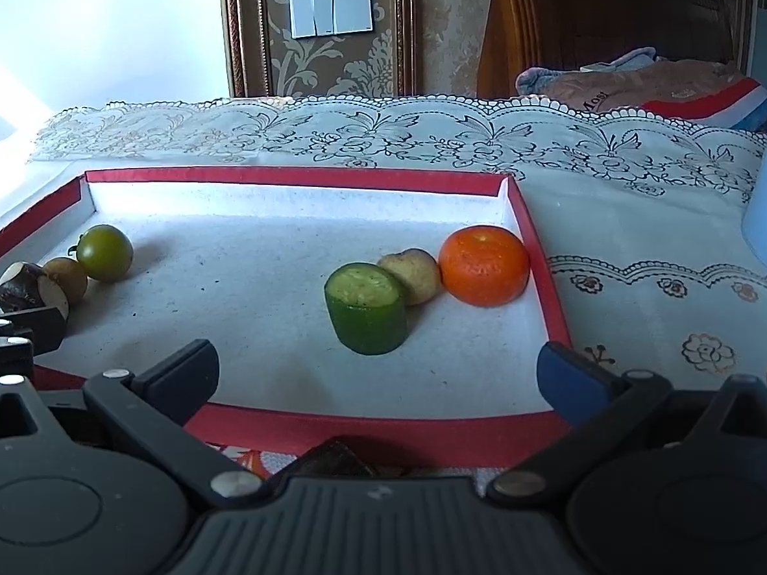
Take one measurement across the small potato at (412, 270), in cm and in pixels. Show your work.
Actual span ≈ 2.7 cm
Opposite edges: (399, 252), (434, 298)
Span in pixels = √((434 - 399)² + (298 - 252)²) = 58 px
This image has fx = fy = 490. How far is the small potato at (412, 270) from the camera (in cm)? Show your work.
Distance from the camera = focal length × actual span / span in pixels = 490 × 2.7 / 58 = 22.8 cm
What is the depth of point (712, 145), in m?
0.442
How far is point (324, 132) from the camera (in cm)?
48.0
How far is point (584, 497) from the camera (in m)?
0.050
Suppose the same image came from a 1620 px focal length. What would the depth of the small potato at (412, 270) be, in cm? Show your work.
Distance from the camera = focal length × actual span / span in pixels = 1620 × 2.7 / 58 = 75.4 cm
